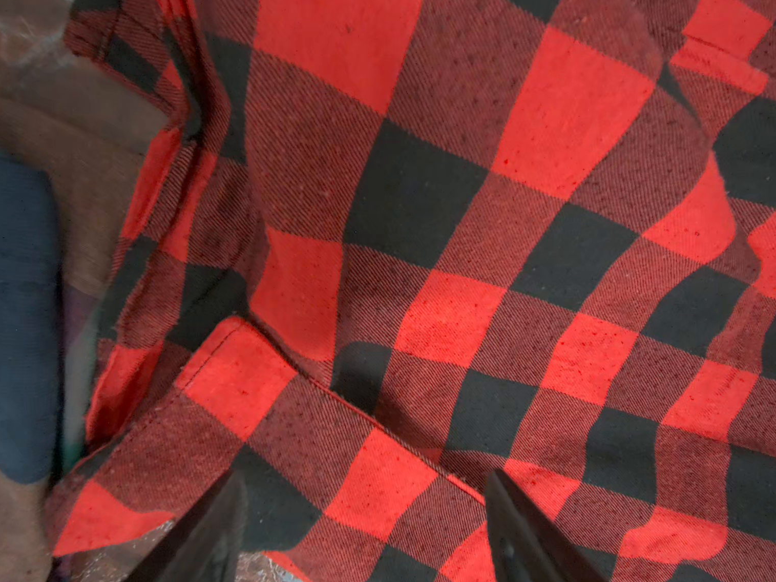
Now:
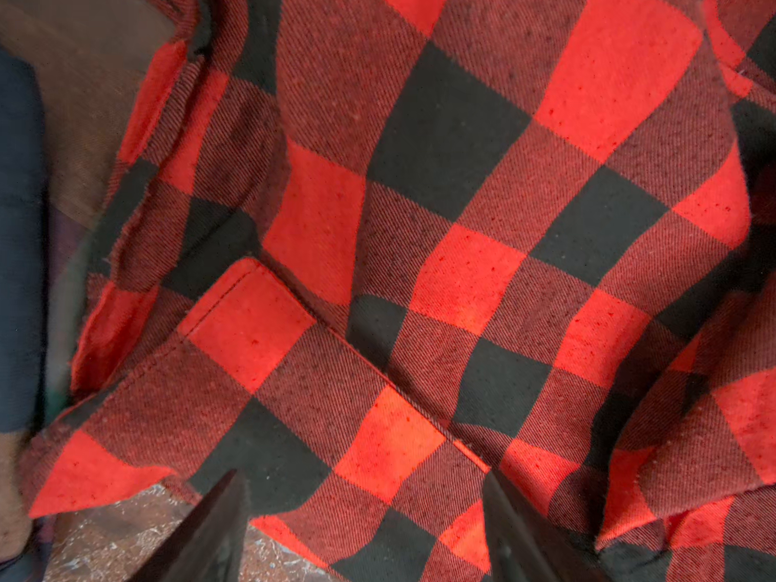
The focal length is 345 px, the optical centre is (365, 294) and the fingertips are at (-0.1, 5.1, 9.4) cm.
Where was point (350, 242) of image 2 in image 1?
[329, 303]
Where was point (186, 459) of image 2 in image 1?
[187, 505]
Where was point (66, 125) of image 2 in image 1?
[77, 211]
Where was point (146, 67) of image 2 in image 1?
[145, 154]
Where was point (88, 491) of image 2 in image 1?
[103, 532]
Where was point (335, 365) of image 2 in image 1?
[319, 413]
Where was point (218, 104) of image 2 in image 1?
[207, 182]
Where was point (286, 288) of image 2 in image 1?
[270, 344]
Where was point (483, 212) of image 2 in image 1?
[459, 257]
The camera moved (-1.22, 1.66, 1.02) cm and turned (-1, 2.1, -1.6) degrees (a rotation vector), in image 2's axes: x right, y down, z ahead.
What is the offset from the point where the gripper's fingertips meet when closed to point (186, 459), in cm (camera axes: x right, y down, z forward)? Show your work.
Match in image 1: (187, 505)
Lens distortion: small, but non-square pixels can throw off triangulation
Estimated depth: about 11.6 cm
Right of the camera: about -6.0 cm
Down from the camera: about 5.2 cm
From the fingertips = (right, down, depth) - fingertips = (-6.0, 5.2, 11.6) - (-0.1, 5.1, 9.4) = (-5.9, 0.1, 2.2) cm
If I closed now, would that point be between the fingertips? no
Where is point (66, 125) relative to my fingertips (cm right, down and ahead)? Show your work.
Match in image 1: (77, 211)
Lens distortion: small
Corrected for the turn = (77, 211) rotated by (1, -2.1, 1.6) degrees = (56, 193)
Parallax in y = 193 - 125 = 68 px
Pixels from centre = 193 - 294 = -101 px
Depth = (focal length * move down - pixels from centre * move ahead) / parallax = (345 * 1.66 - (-101) * 1.02) / 68 = (572.7 - (-103.02)) / 68 = 675.72 / 68 = 9.9 cm
Right of the camera: about -8.6 cm
Down from the camera: about -4.6 cm
From the fingertips = (right, down, depth) - fingertips = (-8.6, -4.6, 9.9) - (-0.1, 5.1, 9.4) = (-8.5, -9.7, 0.5) cm
If I closed now, would that point be between the fingertips? no
